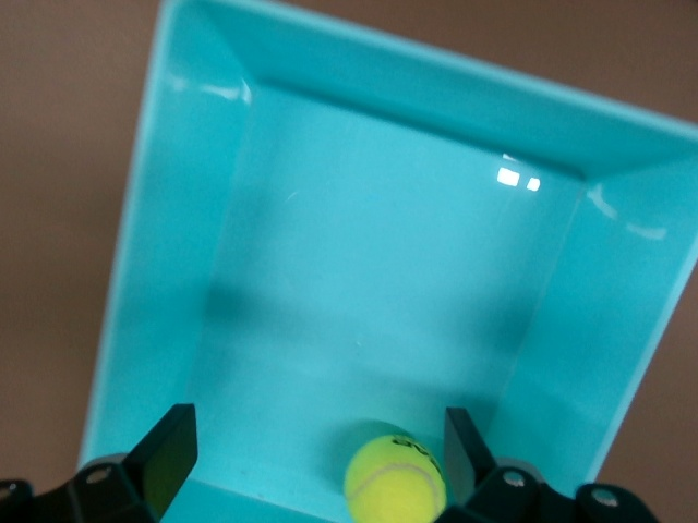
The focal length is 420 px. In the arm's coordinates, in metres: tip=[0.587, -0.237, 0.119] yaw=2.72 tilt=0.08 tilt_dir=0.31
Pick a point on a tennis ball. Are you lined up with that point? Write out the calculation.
Tennis ball: at (395, 477)
Spot straight below the gripper: (343, 324)
Error right in the picture ≈ 0.031 m
Error up in the picture ≈ -0.075 m
Picture right, in the arm's axes = (cos(yaw), sin(yaw)) = (cos(2.72), sin(2.72)) = (-0.912, 0.409)
Picture up, in the arm's axes = (-sin(yaw), cos(yaw)) = (-0.409, -0.912)
Move = error right × picture right + error up × picture up = 0.031 × (-0.912, 0.409) + (-0.075) × (-0.409, -0.912) = (0.002, 0.081) m
Goal = tip + move = (0.587, -0.237) + (0.002, 0.081) = (0.589, -0.156) m
Length of the move = √(0.002² + 0.081²) = 0.081 m
Lined up (within 0.02 m)? 0.081 ≥ 0.02, so no
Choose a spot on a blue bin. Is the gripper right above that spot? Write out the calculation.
Blue bin: at (176, 251)
Spot straight below the gripper: (343, 324)
Error right in the picture ≈ -0.092 m
Error up in the picture ≈ 0.054 m
Picture right, in the arm's axes = (cos(yaw), sin(yaw)) = (cos(2.72), sin(2.72)) = (-0.912, 0.409)
Picture up, in the arm's axes = (-sin(yaw), cos(yaw)) = (-0.409, -0.912)
Move = error right × picture right + error up × picture up = -0.092 × (-0.912, 0.409) + 0.054 × (-0.409, -0.912) = (0.062, -0.087) m
Goal = tip + move = (0.587, -0.237) + (0.062, -0.087) = (0.649, -0.324) m
Length of the move = √(0.062² + (-0.087)²) = 0.107 m
Lined up (within 0.02 m)? 0.107 ≥ 0.02, so no
